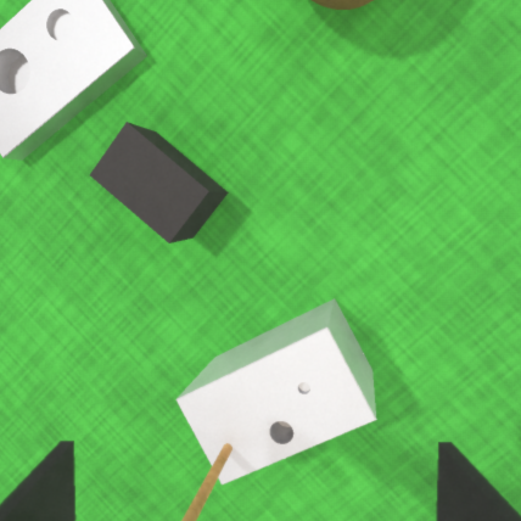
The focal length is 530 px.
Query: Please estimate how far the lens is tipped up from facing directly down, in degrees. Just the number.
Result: 12
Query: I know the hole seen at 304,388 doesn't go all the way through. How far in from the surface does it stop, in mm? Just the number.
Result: 4
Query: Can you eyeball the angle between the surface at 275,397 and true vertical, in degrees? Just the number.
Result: 90
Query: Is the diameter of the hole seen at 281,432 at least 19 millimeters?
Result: No.
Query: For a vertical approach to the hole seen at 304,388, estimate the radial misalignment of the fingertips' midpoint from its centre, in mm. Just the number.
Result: 7
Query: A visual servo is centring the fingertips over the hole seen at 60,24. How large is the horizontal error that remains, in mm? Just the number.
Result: 202
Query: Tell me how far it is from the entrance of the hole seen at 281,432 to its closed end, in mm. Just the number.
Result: 18
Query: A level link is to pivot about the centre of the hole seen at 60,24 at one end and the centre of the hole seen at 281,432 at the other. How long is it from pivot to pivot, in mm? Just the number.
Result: 220
